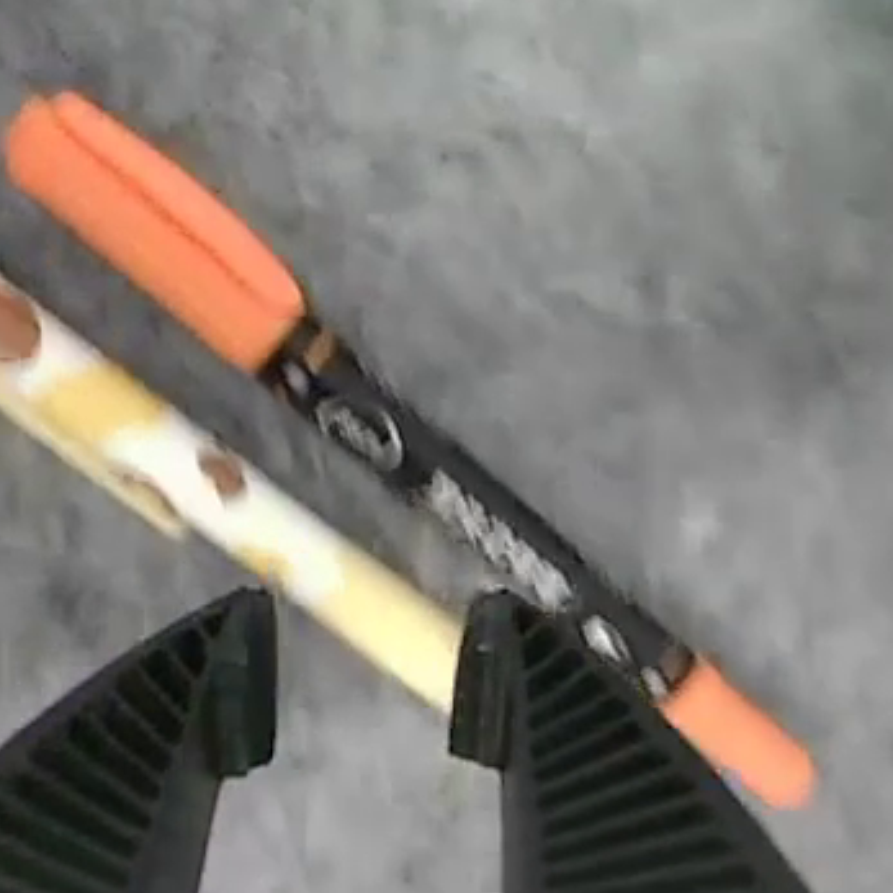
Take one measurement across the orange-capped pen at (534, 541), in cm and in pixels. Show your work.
True size ≈ 14.5 cm
Opposite edges: (20, 111), (814, 775)
Apparent size = √((814 − 20)² + (775 − 111)²) = 1035 px
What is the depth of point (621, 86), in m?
0.151
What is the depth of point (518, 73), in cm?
15.0
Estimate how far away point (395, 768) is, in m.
0.176
